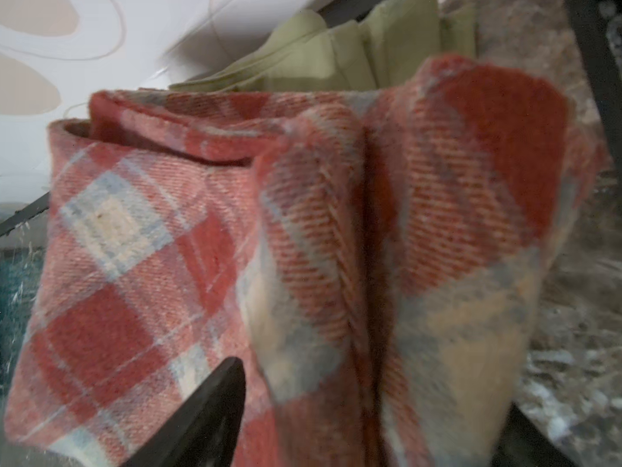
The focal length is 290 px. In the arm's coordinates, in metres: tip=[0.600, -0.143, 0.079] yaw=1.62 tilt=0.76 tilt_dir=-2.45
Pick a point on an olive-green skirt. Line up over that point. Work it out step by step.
Olive-green skirt: pixel (336, 55)
Spot straight below the gripper: (392, 333)
Error right in the image ≈ -0.016 m
Error up in the image ≈ 0.120 m
Image right, in the arm's axes = (cos(yaw), sin(yaw)) = (cos(1.62), sin(1.62)) = (-0.049, 0.999)
Image up, in the arm's axes = (-sin(yaw), cos(yaw)) = (-0.999, -0.049)
Move = error right × image right + error up × image up = -0.016 × (-0.049, 0.999) + 0.120 × (-0.999, -0.049) = (-0.119, -0.022) m
Target = tip + move = (0.600, -0.143) + (-0.119, -0.022) = (0.481, -0.165) m
Distance to move = √((-0.119)² + (-0.022)²) = 0.121 m
Lined up already (within 0.02 m)? 0.121 ≥ 0.02, so no
